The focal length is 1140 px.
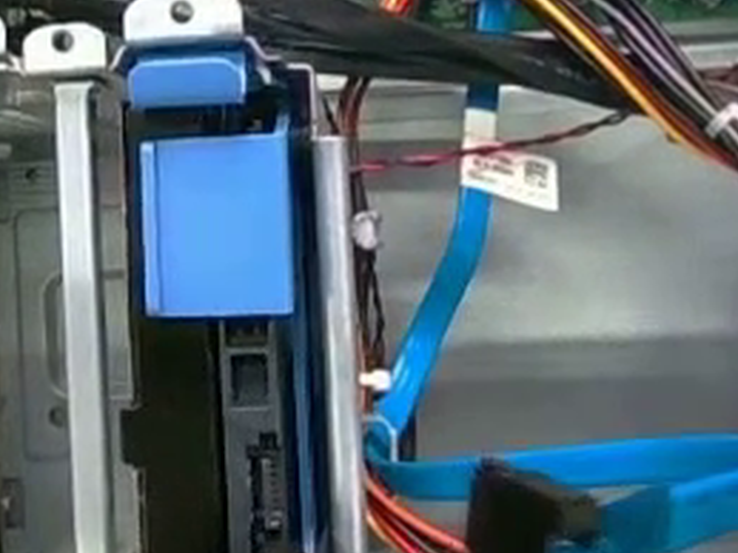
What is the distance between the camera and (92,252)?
0.17 m

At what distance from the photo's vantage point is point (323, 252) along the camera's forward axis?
17.5 centimetres

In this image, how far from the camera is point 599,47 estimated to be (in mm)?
248

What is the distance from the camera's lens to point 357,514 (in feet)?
0.58

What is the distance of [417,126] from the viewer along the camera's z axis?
31.3 centimetres

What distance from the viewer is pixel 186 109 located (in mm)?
163

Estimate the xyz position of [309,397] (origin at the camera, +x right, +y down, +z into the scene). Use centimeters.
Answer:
(-1.0, 1.8, 17.7)

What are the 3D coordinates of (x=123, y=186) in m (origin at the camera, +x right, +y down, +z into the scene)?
(-0.037, -0.014, 0.167)

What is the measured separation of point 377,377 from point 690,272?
11.8 cm

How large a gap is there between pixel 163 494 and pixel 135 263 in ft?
0.12

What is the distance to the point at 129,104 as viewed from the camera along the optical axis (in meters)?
0.16

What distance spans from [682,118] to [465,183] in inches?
1.86

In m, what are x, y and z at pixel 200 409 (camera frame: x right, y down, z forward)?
(-0.025, 0.020, 0.169)

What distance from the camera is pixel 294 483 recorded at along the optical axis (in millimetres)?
175

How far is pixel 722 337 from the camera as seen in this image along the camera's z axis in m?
0.33
